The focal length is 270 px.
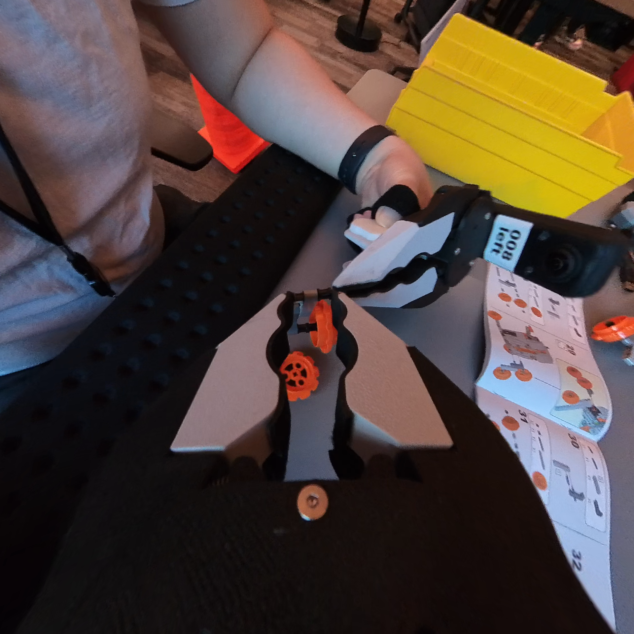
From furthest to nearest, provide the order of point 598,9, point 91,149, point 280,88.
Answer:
point 598,9
point 280,88
point 91,149

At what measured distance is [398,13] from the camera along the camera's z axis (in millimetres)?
2634

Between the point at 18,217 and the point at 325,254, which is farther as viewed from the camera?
the point at 325,254

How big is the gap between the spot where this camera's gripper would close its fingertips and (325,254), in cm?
14.3

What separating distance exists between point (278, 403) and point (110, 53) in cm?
26.8

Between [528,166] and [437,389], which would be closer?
[437,389]

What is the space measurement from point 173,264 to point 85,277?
0.079m

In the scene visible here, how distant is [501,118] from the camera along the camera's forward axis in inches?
12.16

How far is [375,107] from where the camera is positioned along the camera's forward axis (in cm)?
43.3

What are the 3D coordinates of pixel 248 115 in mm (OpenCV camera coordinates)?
(-79, -234, 309)

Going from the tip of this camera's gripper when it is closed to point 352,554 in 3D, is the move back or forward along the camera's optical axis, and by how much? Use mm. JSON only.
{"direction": "back", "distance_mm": 109}

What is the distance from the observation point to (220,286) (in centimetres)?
22.4

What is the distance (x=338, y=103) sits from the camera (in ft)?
0.886

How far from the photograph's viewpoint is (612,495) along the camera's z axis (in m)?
0.231

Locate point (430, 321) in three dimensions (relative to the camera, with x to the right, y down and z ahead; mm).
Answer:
(117, 5, 275)

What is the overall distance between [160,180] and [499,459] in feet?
4.867

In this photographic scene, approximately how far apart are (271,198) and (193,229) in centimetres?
8.5

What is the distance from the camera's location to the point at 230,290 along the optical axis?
224 millimetres

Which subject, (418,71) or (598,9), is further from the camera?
(598,9)

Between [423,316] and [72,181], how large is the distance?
32.0 centimetres

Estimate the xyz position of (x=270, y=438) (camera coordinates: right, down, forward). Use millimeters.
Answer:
(-12, 33, 72)

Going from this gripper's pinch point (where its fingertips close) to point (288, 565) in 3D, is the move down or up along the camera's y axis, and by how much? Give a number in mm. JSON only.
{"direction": "down", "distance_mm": 53}

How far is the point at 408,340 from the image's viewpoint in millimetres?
259

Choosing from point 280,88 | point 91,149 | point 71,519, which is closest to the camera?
point 71,519

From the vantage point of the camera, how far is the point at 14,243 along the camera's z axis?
0.575 feet

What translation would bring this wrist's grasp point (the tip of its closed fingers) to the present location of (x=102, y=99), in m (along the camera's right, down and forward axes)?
(-0.152, -0.142, 0.037)

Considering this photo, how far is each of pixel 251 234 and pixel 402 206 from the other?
5.47 inches
